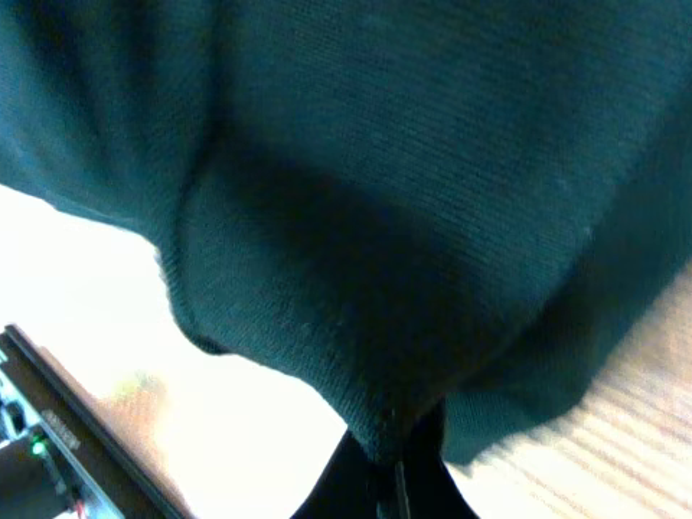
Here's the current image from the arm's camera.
Guess how far point column 81, row 408 is from the lens. (in centimeters) Roughly is fine.
Looks like 36 centimetres.
Guess how far point column 227, row 36 is from the lens. (in centimeters) Roughly is fine.
Looks like 14 centimetres.
Guess how far point column 91, row 368 is from the lens. (in centimeters) Roughly is fine.
Looks like 32 centimetres.
Guess how far point column 376, row 225 is from the lens. (in centimeters) Roughly is fine.
Looks like 12 centimetres.
